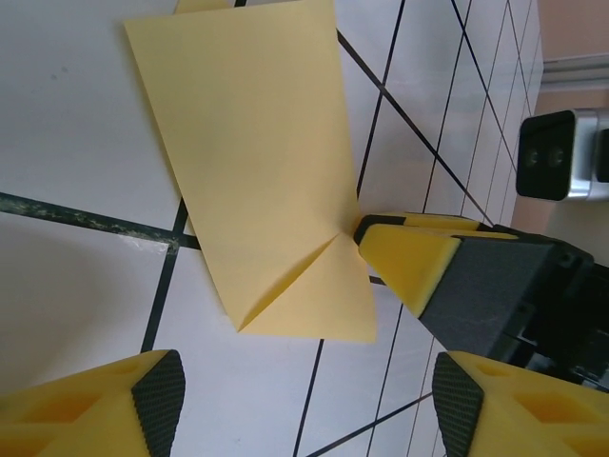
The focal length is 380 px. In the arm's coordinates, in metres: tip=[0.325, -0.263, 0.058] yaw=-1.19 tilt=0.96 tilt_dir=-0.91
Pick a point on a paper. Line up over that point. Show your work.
Paper: pixel (244, 81)
Where the gripper would land: (186, 315)
Offset right in the picture ~ 0.028 m
Offset up in the picture ~ 0.074 m
Picture right, in the arm's axes = (cos(yaw), sin(yaw)) = (cos(-1.19), sin(-1.19)) = (0.372, -0.928)
Picture up, in the arm's axes = (-sin(yaw), cos(yaw)) = (0.928, 0.372)
Move = offset right * picture right + offset up * picture up = 0.028 * (0.372, -0.928) + 0.074 * (0.928, 0.372) = (0.079, 0.002) m
New position = tip + move = (0.325, -0.263) + (0.079, 0.002) = (0.404, -0.261) m
Distance to move = sqrt(0.079**2 + 0.002**2) = 0.079 m
Lined up already (within 0.02 m)? 0.079 >= 0.02, so no
